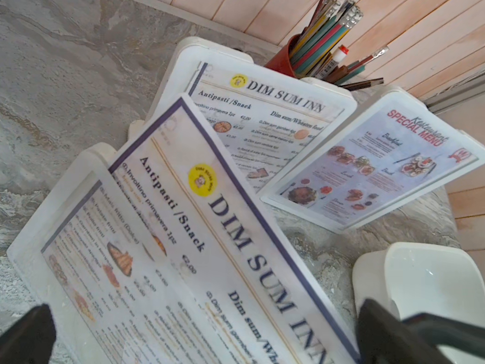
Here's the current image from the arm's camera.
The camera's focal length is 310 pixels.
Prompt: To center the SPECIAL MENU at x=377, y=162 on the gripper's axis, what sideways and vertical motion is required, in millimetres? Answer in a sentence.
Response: It's 206mm right and 100mm down in the gripper's frame.

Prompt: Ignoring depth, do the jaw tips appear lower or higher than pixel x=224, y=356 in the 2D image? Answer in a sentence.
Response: In the 2D image, the jaw tips appear higher than pixel x=224, y=356.

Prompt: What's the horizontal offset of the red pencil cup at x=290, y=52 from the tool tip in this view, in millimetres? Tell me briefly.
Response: Maybe 116mm right.

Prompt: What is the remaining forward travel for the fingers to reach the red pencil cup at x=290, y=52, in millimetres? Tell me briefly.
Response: Approx. 353mm.

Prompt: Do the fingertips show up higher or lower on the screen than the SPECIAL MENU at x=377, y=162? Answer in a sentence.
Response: In the photo, the fingertips appear lower than the SPECIAL MENU at x=377, y=162.

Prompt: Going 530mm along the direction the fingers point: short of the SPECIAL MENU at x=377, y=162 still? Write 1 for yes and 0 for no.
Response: 0

